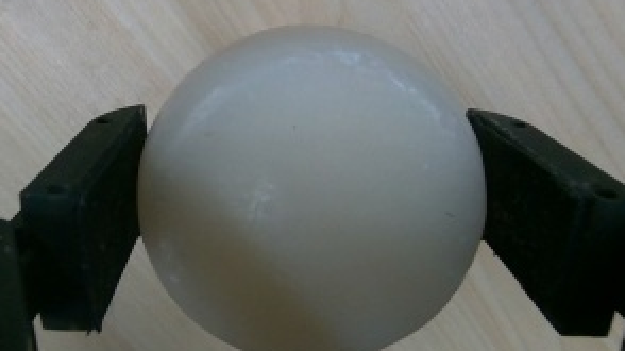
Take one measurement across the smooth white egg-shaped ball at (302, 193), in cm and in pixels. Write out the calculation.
Physical size ≈ 5.9 cm
Opposite edges: (139, 193), (483, 193)
Size in pixels = 483 - 139 = 344 px
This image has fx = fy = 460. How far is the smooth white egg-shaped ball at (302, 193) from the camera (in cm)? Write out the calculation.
Depth = focal length * physical size / size in pixels = 460 * 5.9 / 344 = 7.9 cm
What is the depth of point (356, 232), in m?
0.075
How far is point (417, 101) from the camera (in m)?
0.074
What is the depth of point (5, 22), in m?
0.158
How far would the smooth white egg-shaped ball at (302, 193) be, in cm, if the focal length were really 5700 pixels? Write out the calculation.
Depth = focal length * physical size / size in pixels = 5700 * 5.9 / 344 = 97.8 cm
